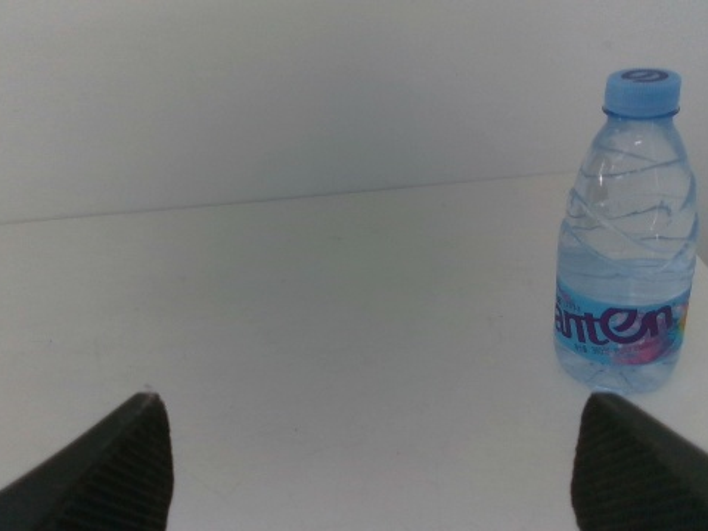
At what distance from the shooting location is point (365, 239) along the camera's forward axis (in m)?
0.544

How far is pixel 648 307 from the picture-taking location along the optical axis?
32.4 cm

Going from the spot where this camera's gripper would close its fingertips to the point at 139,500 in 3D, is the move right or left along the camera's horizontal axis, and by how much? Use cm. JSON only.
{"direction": "left", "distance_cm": 3.6}

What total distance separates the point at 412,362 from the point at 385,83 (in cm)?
28.6

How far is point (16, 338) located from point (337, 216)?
269mm

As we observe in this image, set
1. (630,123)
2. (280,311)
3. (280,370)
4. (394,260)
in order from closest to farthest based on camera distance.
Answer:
(630,123) < (280,370) < (280,311) < (394,260)

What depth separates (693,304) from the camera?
42.4 centimetres

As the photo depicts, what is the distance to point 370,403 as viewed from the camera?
373 millimetres

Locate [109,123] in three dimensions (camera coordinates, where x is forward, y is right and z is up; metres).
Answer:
(0.611, -0.225, 0.131)

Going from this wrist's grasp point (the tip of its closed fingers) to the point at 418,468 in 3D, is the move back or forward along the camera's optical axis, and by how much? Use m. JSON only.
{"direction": "forward", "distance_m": 0.210}

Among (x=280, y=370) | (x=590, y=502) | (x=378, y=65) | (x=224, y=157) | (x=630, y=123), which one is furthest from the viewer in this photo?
(x=224, y=157)

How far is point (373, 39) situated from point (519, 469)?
38.4 cm

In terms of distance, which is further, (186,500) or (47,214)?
(47,214)

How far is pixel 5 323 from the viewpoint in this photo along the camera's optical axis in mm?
470

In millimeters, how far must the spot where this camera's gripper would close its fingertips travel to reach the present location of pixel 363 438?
238

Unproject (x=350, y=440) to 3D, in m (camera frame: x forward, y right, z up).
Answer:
(0.349, -0.002, -0.091)

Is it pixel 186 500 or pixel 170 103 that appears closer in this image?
pixel 186 500

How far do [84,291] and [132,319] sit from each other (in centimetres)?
6.3

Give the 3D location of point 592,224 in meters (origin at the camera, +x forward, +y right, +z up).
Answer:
(0.321, 0.113, 0.019)

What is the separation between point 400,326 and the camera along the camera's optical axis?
434 mm

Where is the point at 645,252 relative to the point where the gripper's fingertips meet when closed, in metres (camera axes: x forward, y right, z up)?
(0.194, 0.131, 0.037)

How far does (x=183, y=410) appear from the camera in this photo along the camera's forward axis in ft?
1.239

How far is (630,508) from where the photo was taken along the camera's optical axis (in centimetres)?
9.9

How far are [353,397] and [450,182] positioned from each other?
0.313 m

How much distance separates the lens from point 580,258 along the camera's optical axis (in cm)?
33.2

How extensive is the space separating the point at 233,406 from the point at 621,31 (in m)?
0.439
